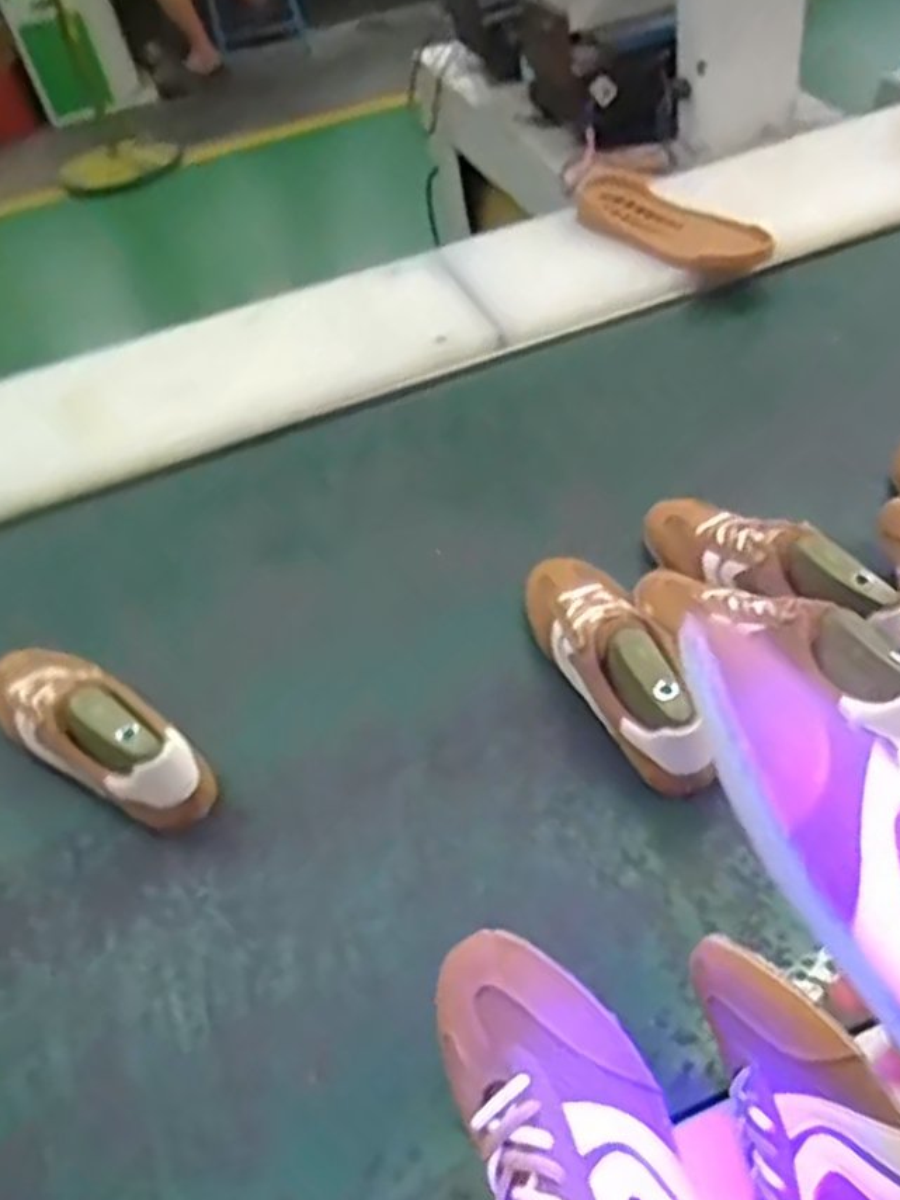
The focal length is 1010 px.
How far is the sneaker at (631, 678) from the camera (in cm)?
82.3
